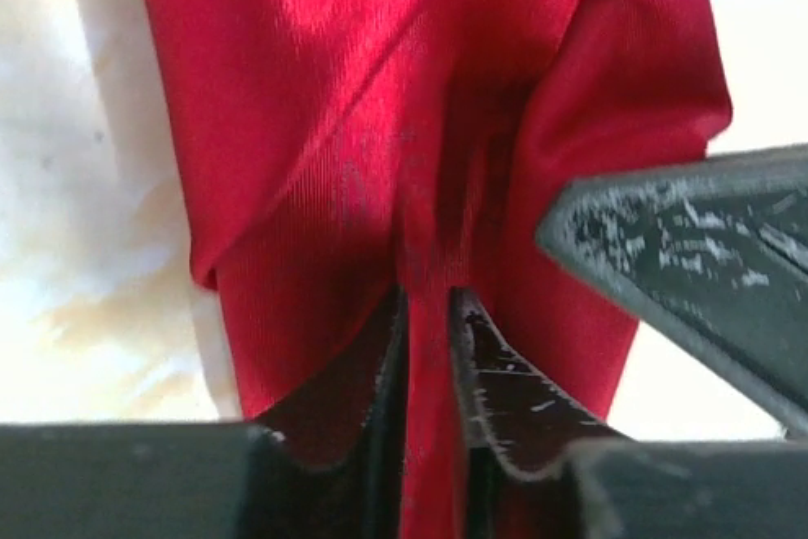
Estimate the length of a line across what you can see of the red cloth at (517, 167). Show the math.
Actual size ≈ 10.1 cm
Endpoints: (191, 230), (721, 128)
Size in pixels = √((721 - 191)² + (230 - 128)²) = 540 px
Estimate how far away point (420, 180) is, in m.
0.137
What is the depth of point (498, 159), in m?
0.141
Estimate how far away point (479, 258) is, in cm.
14.6
